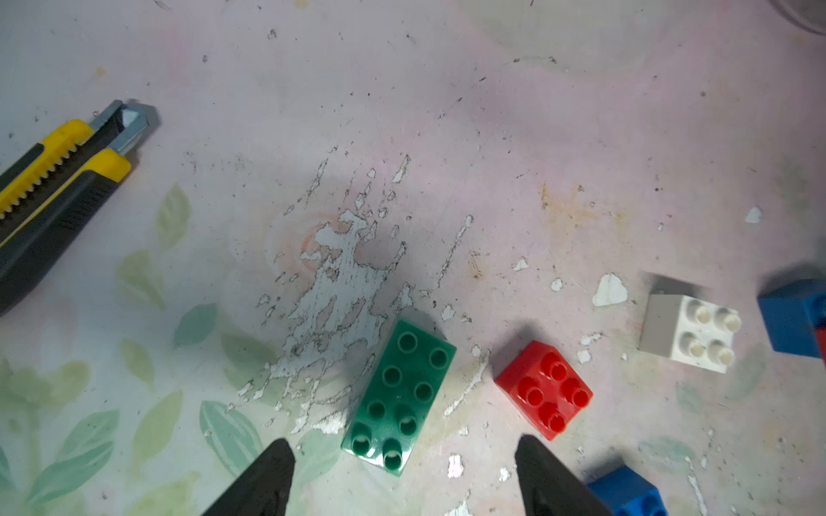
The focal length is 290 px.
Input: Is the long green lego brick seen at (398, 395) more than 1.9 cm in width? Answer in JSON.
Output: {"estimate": true}
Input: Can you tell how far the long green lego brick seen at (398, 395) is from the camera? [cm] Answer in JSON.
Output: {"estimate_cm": 13.5}
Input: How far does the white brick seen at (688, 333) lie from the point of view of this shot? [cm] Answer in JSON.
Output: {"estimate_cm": 14.6}
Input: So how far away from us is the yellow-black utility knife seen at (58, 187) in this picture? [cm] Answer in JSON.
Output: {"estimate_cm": 13.7}
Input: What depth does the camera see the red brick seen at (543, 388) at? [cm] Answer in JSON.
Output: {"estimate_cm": 14.1}
